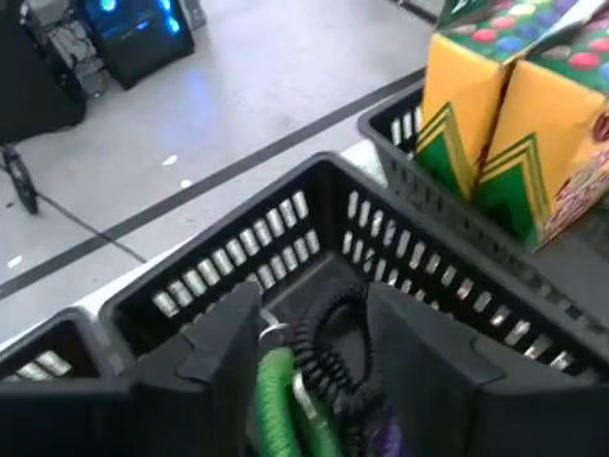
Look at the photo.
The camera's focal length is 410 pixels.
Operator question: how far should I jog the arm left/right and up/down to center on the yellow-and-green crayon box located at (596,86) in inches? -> right: 3.0 inches, up: 2.2 inches
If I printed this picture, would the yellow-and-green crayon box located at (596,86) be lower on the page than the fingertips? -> no
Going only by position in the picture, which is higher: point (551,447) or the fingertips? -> the fingertips
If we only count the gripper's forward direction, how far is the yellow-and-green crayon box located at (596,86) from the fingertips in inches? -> 0.8 inches
